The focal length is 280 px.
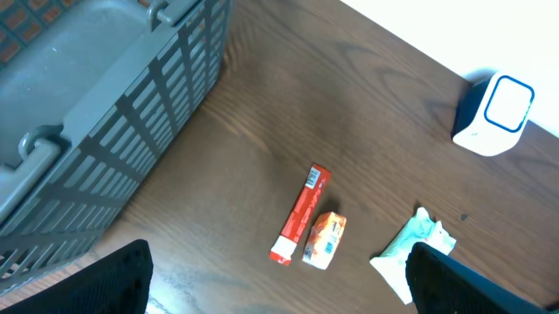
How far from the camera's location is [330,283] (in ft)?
1.37

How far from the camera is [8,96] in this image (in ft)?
1.27

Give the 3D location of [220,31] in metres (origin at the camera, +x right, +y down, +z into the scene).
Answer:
(-0.069, -0.141, 0.316)

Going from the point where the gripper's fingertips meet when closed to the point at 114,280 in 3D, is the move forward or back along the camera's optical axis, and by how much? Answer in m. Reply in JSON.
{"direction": "back", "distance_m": 0.020}

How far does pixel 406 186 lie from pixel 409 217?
0.05 metres

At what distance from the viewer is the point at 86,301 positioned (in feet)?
0.21

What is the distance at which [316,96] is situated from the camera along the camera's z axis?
492mm

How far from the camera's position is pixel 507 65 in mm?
499

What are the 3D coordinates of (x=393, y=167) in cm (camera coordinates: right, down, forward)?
(19.1, 1.7, 48.5)

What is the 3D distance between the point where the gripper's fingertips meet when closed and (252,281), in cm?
33.6

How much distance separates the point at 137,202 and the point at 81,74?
0.21 meters

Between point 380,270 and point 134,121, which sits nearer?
point 134,121

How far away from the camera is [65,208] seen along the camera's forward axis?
222 millimetres

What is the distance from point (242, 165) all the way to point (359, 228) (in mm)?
208

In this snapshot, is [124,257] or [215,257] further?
[215,257]

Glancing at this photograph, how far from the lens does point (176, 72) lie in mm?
260

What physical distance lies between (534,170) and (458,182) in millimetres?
177

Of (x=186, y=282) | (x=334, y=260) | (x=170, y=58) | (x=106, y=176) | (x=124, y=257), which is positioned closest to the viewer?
(x=124, y=257)

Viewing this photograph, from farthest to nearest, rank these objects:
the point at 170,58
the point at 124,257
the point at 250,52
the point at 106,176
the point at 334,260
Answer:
the point at 250,52
the point at 334,260
the point at 106,176
the point at 170,58
the point at 124,257

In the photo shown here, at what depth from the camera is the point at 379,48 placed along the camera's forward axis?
0.55 m

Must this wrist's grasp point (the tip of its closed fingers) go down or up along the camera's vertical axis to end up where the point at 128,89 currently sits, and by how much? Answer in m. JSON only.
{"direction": "up", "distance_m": 0.082}

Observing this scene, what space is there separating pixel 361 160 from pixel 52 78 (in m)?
0.48

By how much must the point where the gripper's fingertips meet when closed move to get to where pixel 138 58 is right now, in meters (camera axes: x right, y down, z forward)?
(-0.103, -0.105, 0.110)

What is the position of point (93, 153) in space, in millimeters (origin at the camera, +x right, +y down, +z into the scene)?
(-139, -3, 208)

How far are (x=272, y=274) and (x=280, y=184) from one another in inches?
5.15

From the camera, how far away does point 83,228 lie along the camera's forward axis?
284 millimetres
